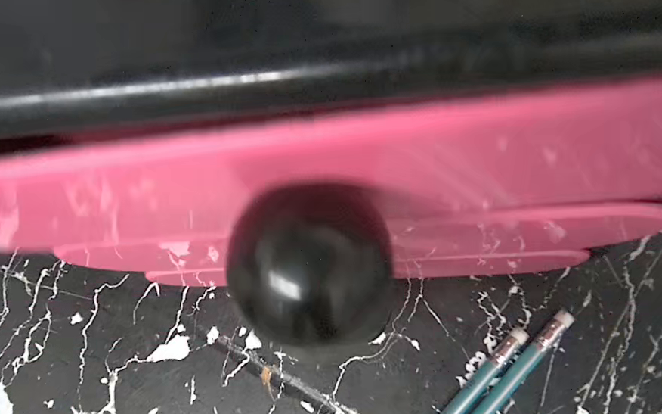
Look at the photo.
Based on this photo, what's the distance between the surface at (338, 122) and the surface at (527, 372), in inches? -> I'd say 7.3 inches.
What depth does the camera see the surface at (338, 122) at, in inches? -> Around 2.9 inches.
Estimate the camera's range to the surface at (527, 372). Measure in inches. -> About 8.6 inches.
What distance is the surface at (289, 31) from the camera at, in inches? -> Estimated at 2.7 inches.
What is the distance between the surface at (218, 190) and the surface at (308, 298), measured point to point, in inches? -> Roughly 0.9 inches.
